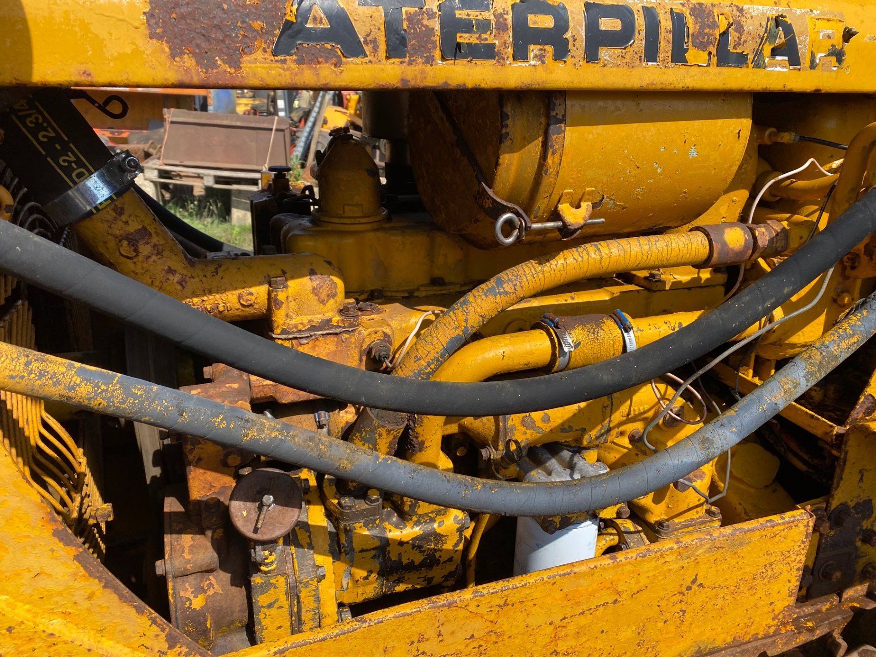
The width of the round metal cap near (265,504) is 7 cm.
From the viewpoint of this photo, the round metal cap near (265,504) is 86 cm away.
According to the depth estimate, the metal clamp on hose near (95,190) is 86 cm from the camera.
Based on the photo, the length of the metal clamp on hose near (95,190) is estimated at 9 cm.
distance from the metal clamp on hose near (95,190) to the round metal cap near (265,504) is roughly 32 cm
